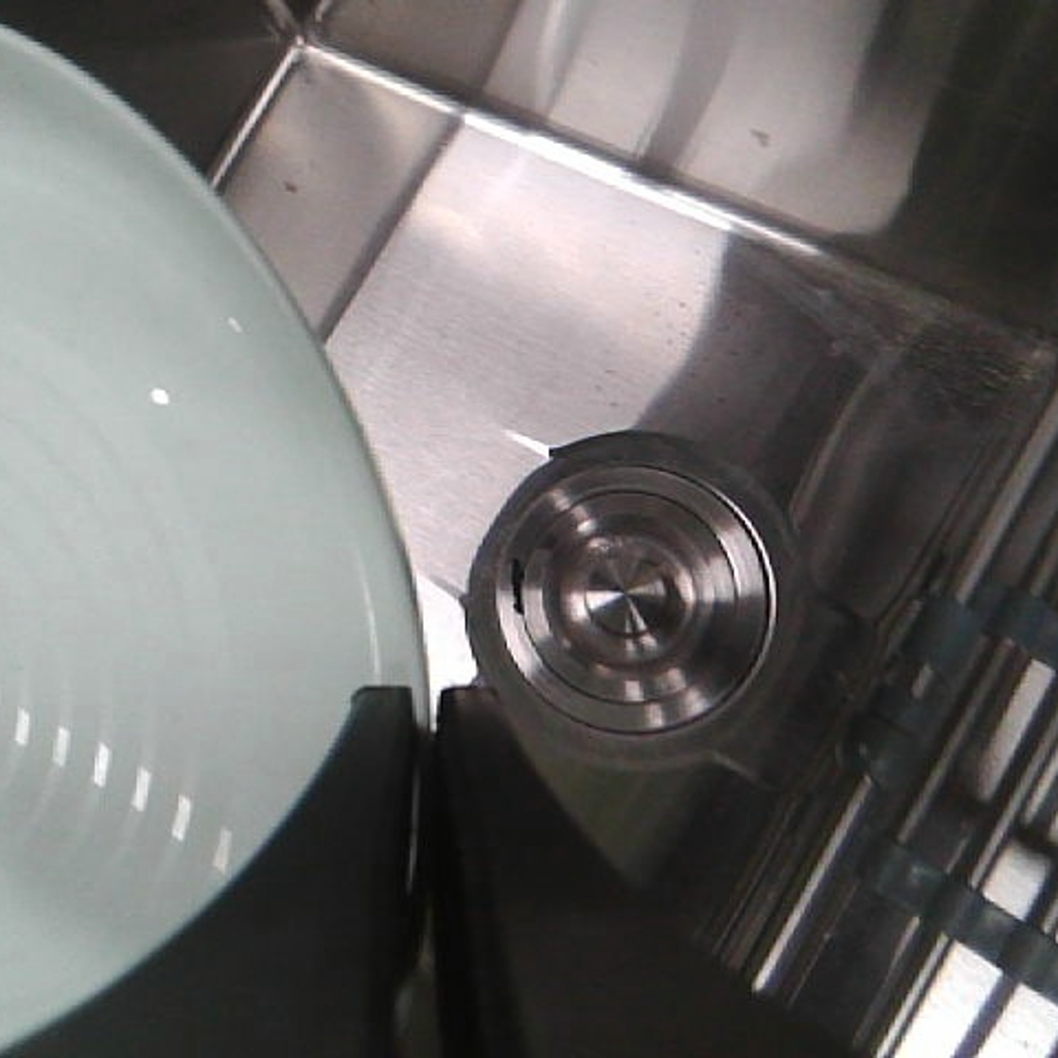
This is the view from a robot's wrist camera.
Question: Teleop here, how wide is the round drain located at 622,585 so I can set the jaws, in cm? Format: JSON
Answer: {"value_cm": 11.6}

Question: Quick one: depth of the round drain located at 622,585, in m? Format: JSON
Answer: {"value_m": 0.433}

